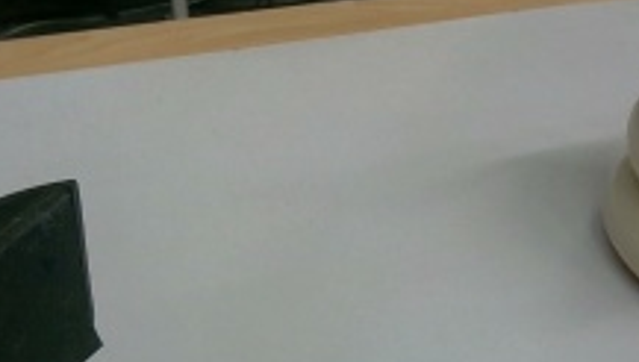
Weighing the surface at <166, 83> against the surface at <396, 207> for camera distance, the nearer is the surface at <396, 207>.
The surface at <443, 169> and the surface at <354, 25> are 0.203 m apart.
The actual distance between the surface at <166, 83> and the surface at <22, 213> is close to 0.289 m.
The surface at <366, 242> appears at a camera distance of 0.255 m.
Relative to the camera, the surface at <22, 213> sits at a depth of 0.073 m.
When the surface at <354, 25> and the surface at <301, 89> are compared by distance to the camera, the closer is the surface at <301, 89>.
